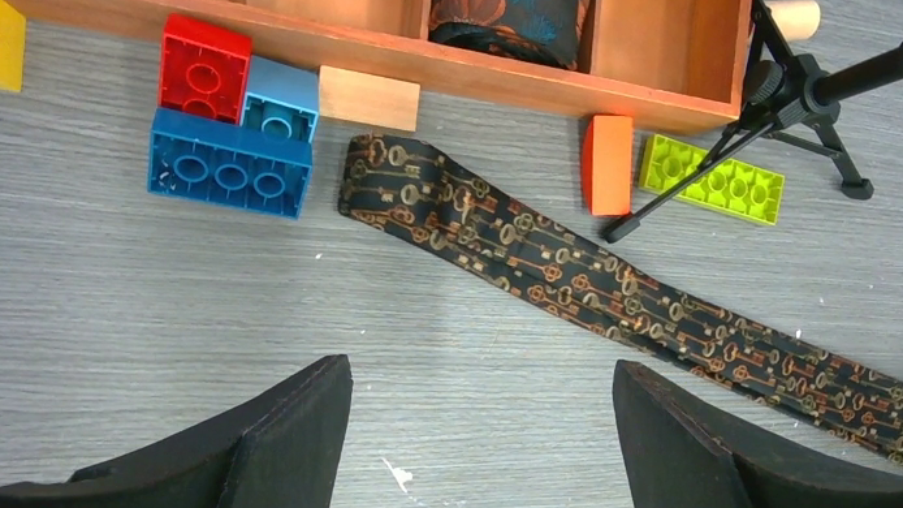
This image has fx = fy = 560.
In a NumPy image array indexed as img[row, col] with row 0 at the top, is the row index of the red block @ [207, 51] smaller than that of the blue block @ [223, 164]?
yes
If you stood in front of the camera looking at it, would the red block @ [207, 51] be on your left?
no
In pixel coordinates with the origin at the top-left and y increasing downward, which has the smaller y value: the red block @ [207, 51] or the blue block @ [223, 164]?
the red block
